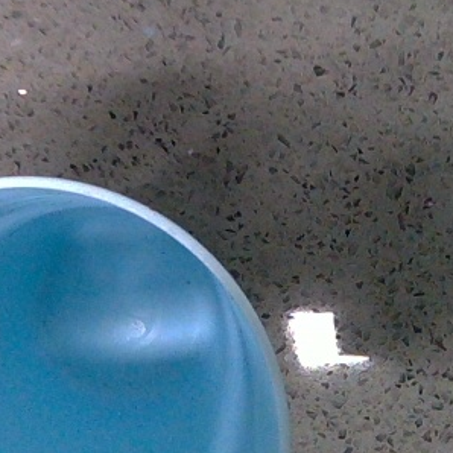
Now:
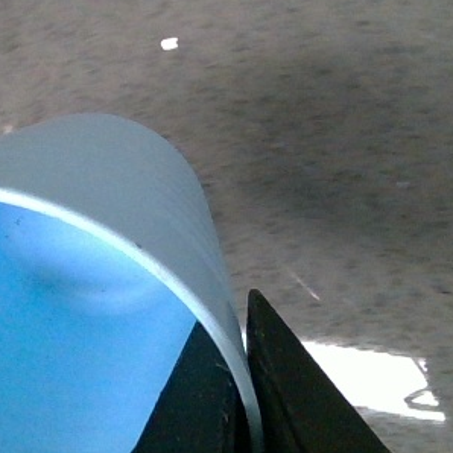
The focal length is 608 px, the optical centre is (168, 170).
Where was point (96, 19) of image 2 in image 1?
out of view
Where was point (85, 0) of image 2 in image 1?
out of view
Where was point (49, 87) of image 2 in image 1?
out of view
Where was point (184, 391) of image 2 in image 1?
on the gripper
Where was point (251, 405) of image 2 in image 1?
on the gripper
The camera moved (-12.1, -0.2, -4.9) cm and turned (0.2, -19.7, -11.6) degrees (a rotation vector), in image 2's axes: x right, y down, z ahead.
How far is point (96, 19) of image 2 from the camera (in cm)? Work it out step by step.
In image 1: out of view, so can't triangulate
Depth by eye ~ 30.8 cm
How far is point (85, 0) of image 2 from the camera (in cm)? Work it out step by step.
In image 1: out of view, so can't triangulate
Depth by eye ~ 31.2 cm
